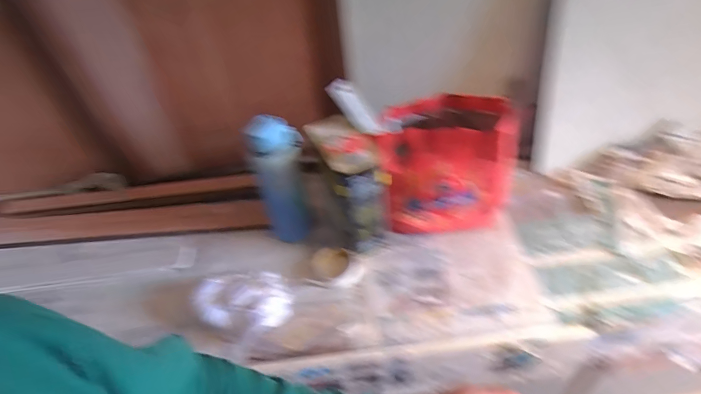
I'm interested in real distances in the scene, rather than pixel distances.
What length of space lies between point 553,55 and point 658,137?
38.4 cm

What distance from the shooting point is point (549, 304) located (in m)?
0.73

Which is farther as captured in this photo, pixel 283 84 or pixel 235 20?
pixel 283 84

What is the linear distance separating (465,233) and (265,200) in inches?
20.30

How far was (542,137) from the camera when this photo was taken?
94.5 cm

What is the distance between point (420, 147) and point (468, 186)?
0.397 feet

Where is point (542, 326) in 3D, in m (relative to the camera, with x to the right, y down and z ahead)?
(0.356, 0.240, 0.717)

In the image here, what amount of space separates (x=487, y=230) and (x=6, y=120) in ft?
4.10

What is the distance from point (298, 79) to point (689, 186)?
0.94 m

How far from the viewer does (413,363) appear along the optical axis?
0.72 meters

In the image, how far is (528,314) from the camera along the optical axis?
0.72m

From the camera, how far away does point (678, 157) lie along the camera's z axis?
93.9 cm

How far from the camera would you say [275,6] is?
61.9 centimetres

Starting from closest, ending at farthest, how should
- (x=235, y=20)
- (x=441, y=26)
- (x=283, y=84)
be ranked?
(x=235, y=20)
(x=283, y=84)
(x=441, y=26)

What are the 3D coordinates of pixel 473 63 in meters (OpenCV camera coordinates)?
(0.428, -0.463, 1.344)

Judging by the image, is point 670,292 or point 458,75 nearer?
point 670,292

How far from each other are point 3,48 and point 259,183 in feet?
2.03

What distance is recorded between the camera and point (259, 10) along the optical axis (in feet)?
2.03

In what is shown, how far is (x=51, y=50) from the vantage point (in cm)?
83.6

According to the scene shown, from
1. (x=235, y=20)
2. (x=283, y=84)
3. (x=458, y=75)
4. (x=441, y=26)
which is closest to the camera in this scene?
(x=235, y=20)

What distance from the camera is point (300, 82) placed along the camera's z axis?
0.97 meters

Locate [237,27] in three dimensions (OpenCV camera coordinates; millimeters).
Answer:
(-202, -304, 697)

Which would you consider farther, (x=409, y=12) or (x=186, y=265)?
(x=409, y=12)
